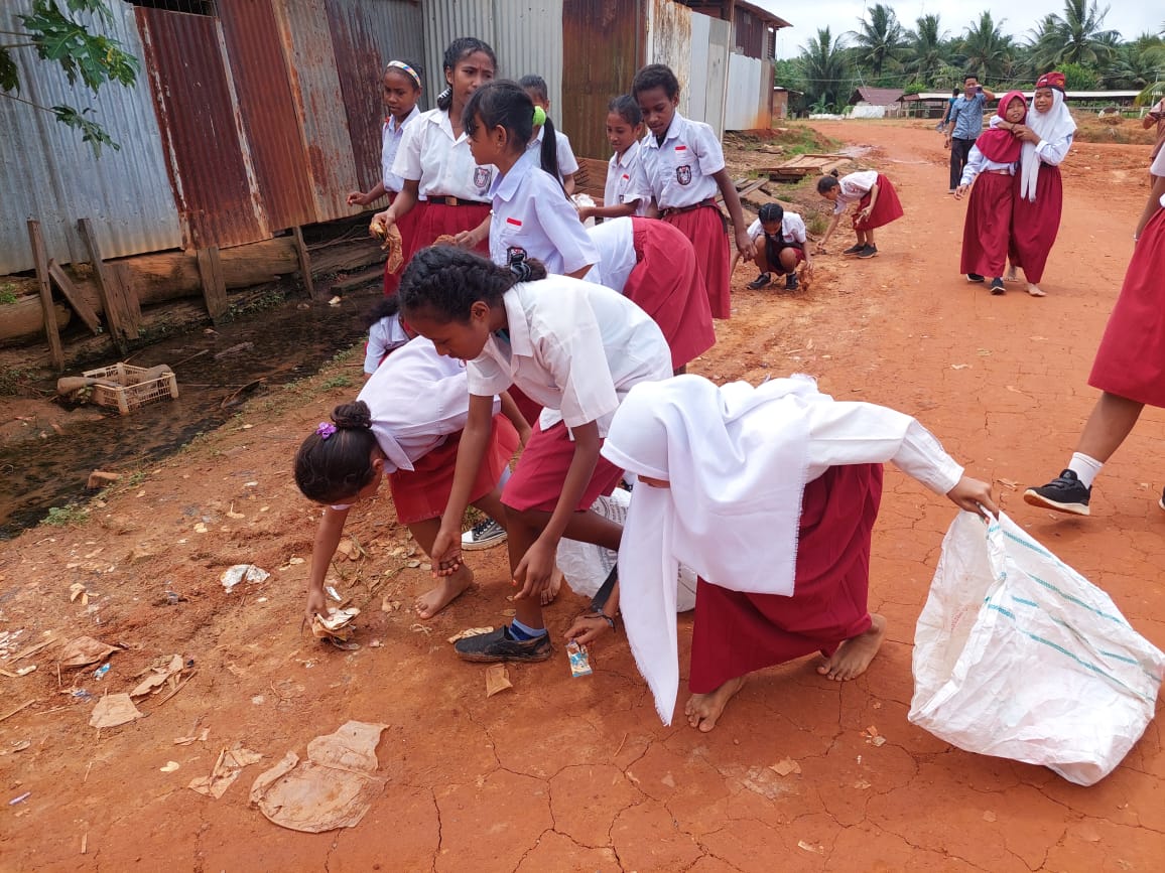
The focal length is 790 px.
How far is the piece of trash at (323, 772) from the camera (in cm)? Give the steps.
Opposite edges: (251, 804), (387, 727)
Physical size across the view ≈ 41.1 cm
Size in pixels = √((387 - 251)² + (804 - 727)²) = 156 px
Distance = focal length × physical size / size in pixels = 790 × 41.1 / 156 = 208.1 cm
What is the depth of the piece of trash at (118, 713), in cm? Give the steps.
Opposite edges: (88, 724), (140, 711)
Physical size across the view ≈ 16.4 cm
Size in pixels = √((140 - 88)² + (724 - 711)²) = 54 px
Distance = focal length × physical size / size in pixels = 790 × 16.4 / 54 = 239.9 cm
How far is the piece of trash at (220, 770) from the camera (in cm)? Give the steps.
Opposite edges: (200, 794), (248, 749)
Physical size across the view ≈ 18.2 cm
Size in pixels = √((248 - 200)² + (794 - 749)²) = 66 px
Distance = focal length × physical size / size in pixels = 790 × 18.2 / 66 = 217.8 cm
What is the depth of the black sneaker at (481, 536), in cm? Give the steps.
Opposite edges: (462, 547), (502, 527)
Physical size across the view ≈ 18.6 cm
Size in pixels = √((502 - 462)² + (547 - 527)²) = 45 px
Distance = focal length × physical size / size in pixels = 790 × 18.6 / 45 = 326.5 cm
